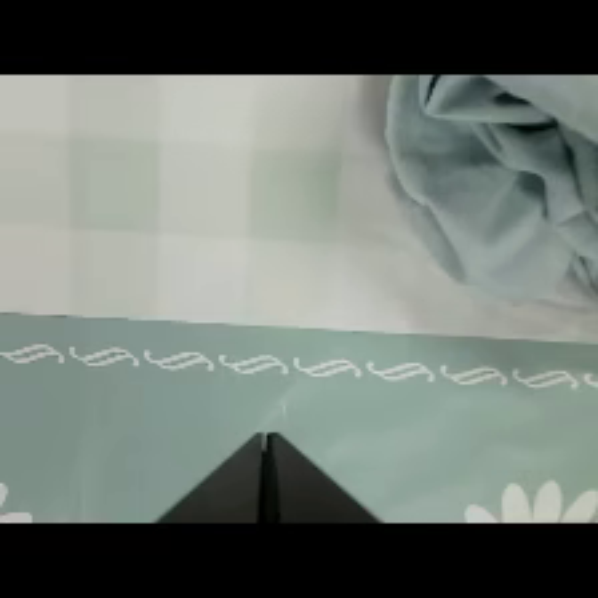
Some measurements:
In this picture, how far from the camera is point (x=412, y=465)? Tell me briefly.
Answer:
I'd say 0.319 m.
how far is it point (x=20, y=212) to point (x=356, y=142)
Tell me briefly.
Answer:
Around 0.160 m, point to point.
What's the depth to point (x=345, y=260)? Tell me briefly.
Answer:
That's 0.295 m.
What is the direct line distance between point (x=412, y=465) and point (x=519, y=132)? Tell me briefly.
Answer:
Close to 0.169 m.
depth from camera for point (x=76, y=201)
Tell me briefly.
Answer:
It's roughly 0.286 m from the lens.
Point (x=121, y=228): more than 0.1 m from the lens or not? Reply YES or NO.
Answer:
YES
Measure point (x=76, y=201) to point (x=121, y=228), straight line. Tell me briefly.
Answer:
About 0.024 m, straight-line.
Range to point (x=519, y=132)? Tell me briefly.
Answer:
Approximately 0.273 m.
